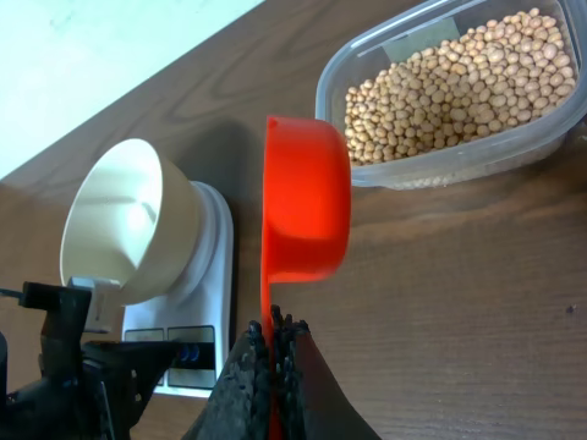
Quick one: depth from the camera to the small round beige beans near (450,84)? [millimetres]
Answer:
259 millimetres
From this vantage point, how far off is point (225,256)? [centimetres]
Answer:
37.5 centimetres
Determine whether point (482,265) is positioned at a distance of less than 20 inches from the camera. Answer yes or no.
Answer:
yes
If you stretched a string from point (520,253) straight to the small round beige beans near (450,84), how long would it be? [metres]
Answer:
0.115 metres
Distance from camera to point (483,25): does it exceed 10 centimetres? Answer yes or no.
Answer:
yes
